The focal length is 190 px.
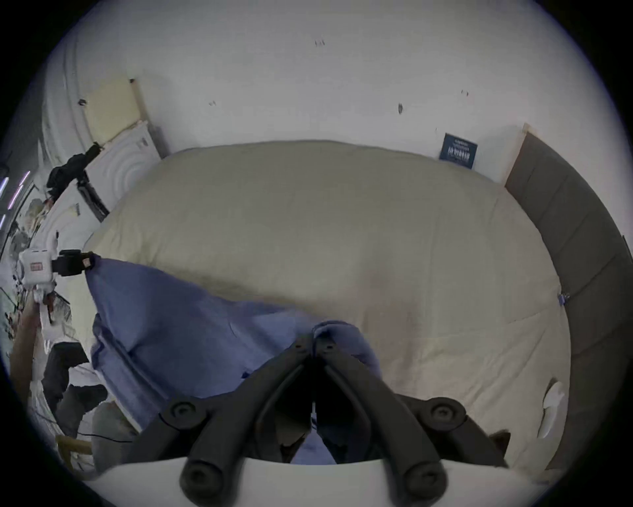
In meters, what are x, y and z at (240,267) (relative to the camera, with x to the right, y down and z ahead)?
(-0.151, 0.028, 0.353)

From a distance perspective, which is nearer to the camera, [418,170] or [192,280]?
[192,280]

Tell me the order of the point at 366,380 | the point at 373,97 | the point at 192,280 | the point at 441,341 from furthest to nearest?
the point at 373,97 > the point at 192,280 > the point at 441,341 > the point at 366,380

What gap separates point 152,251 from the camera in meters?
0.40

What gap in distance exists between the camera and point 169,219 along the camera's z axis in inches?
18.82

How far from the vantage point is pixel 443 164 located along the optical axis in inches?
24.26

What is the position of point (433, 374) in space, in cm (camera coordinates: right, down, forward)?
(17.9, 18.6, 21.2)

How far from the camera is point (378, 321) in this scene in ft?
0.90

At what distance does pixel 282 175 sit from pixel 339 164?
0.20m

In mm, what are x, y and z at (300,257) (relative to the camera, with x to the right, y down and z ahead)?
(-30, 7, 361)

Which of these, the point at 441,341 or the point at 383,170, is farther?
the point at 383,170

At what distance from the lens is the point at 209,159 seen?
76.1cm

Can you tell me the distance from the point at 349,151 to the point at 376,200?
354 mm

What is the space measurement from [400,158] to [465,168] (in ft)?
1.09

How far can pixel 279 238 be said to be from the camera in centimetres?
39.5

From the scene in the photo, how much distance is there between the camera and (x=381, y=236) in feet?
1.26

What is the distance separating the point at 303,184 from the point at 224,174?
0.35m

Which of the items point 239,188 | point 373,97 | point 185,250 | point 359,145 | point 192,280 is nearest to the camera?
point 192,280

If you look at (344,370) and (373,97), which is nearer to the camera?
(344,370)

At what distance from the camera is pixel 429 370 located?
21.7 centimetres

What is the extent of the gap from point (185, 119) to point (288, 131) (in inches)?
30.75

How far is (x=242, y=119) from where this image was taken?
2.628 ft

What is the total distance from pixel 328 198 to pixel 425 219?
253mm
